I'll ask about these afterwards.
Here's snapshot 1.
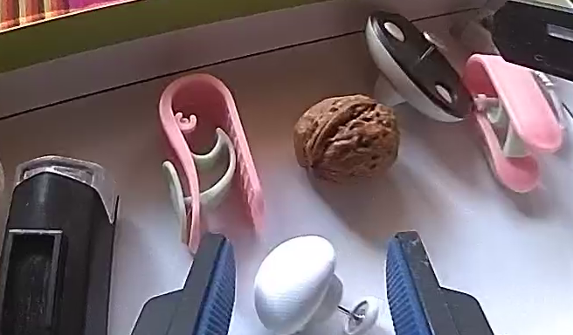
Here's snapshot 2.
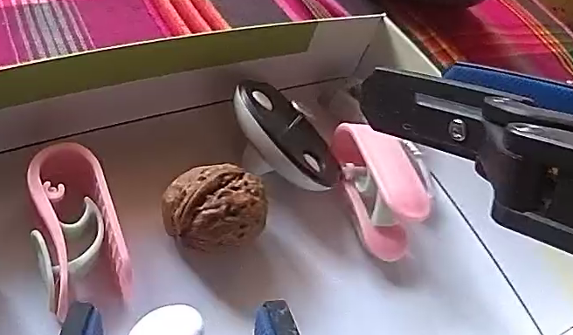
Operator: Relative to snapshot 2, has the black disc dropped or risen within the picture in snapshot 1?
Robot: risen
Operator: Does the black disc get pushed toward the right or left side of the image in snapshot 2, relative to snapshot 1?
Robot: left
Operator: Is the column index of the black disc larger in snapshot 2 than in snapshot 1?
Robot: no
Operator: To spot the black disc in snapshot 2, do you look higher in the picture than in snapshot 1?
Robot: no
